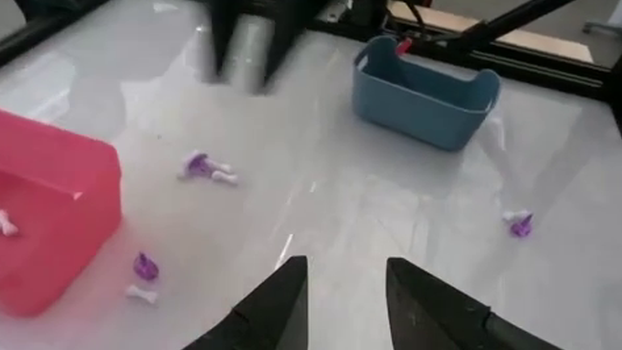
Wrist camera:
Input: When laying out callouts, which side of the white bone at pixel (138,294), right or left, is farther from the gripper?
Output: Left
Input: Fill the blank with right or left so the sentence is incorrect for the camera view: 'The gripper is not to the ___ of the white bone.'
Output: Right
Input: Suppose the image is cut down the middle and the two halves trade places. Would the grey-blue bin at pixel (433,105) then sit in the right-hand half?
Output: No
